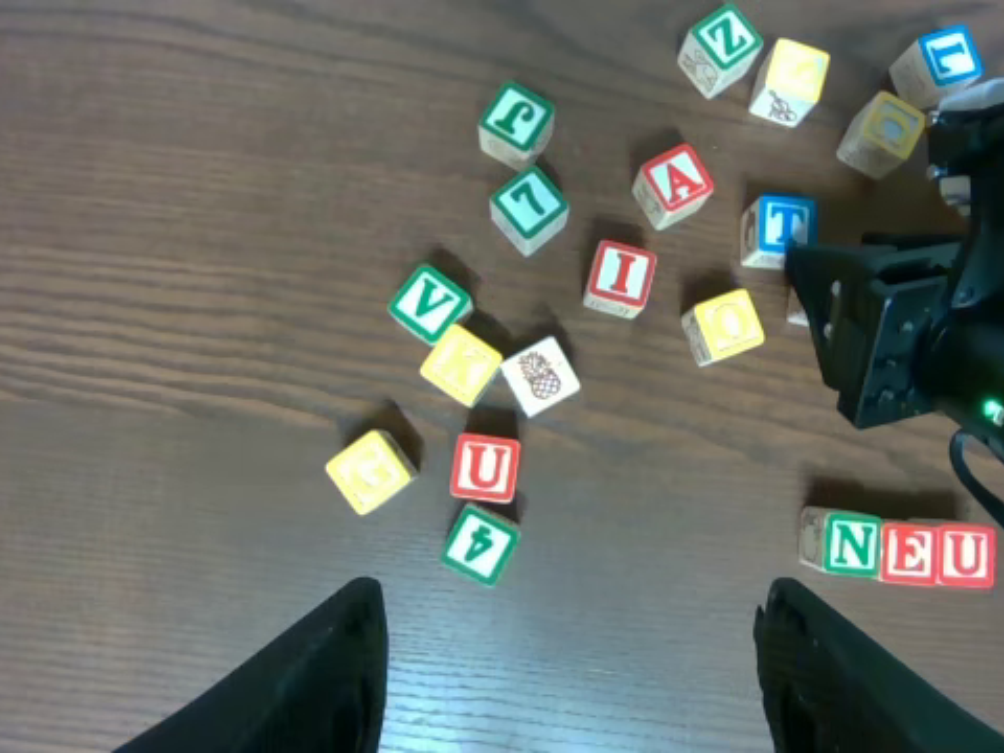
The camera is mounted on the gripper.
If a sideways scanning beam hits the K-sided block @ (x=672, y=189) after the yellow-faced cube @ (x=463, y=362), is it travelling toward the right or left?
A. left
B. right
B.
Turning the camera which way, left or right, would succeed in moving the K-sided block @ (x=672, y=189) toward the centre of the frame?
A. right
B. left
A.
